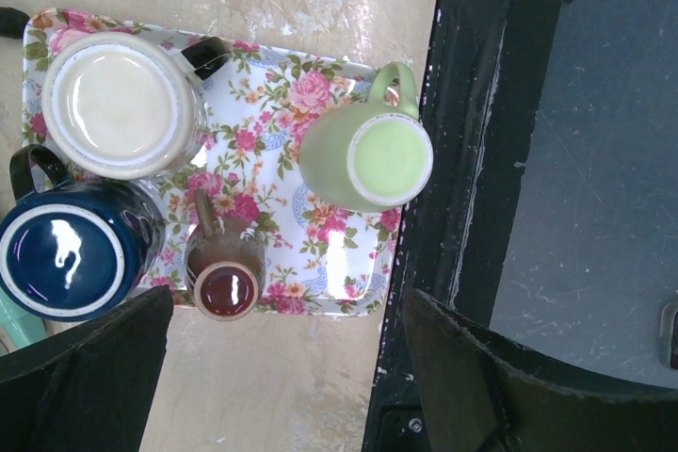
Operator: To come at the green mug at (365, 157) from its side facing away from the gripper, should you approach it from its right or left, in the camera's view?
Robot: Right.
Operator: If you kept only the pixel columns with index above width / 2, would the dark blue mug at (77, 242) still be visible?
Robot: No.
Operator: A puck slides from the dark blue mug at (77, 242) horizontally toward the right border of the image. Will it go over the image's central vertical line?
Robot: Yes.
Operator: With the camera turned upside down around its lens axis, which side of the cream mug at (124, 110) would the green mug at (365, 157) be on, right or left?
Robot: Left.
